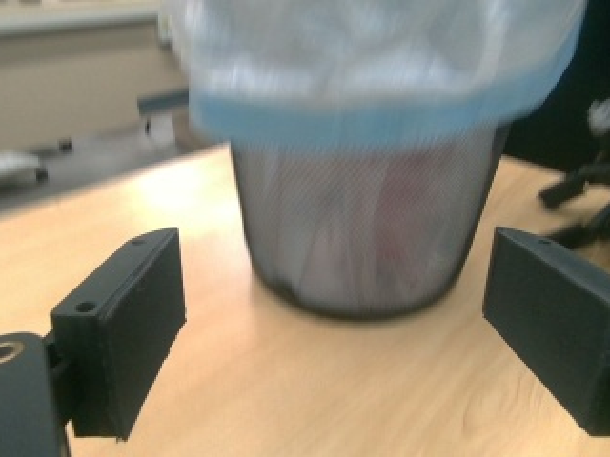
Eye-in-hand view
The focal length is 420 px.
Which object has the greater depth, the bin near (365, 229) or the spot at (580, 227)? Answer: The spot at (580, 227).
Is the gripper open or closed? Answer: The gripper is open, with its two jaws spread wide apart.
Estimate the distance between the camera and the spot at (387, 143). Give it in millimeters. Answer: 205 mm.
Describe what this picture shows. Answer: A dark mesh bin with a translucent liner folded over its rim stands on a light wood-coloured surface, seen slightly blurred between two black gripper jaws.
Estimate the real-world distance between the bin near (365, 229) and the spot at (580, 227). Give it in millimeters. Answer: 217 mm.
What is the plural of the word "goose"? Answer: Geese.
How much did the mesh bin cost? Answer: Can't tell from the photo.
